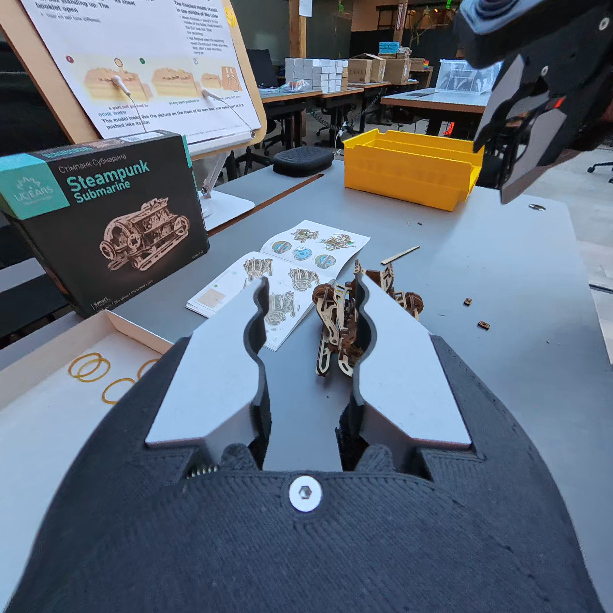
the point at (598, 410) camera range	26 cm
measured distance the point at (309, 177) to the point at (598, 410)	73 cm
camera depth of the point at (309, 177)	75 cm
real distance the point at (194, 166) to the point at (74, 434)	169 cm
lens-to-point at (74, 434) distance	24 cm
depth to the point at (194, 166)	159 cm
